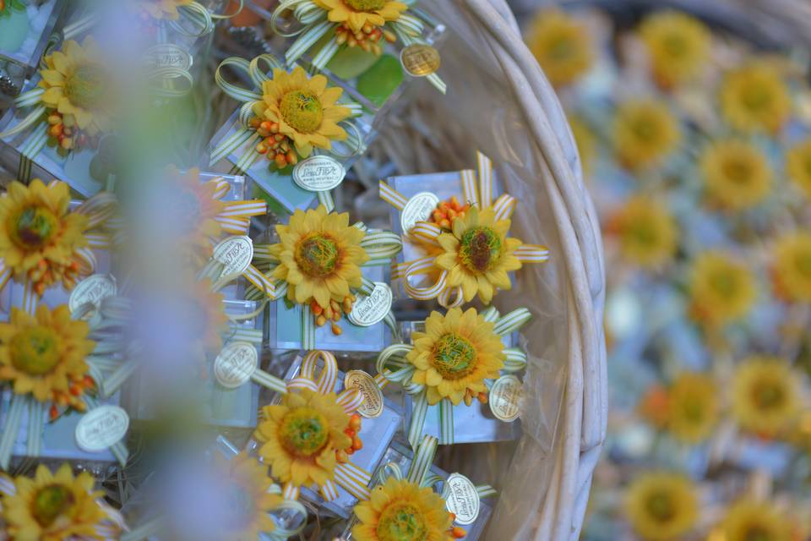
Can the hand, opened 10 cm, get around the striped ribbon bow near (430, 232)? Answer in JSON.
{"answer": true}
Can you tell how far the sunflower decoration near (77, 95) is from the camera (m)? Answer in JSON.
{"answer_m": 0.48}
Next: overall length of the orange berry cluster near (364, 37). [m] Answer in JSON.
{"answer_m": 0.03}
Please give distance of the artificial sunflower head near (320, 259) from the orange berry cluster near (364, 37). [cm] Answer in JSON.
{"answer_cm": 11}
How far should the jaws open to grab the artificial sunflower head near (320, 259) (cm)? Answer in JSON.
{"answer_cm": 4}
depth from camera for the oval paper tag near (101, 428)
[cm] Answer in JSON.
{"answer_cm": 46}
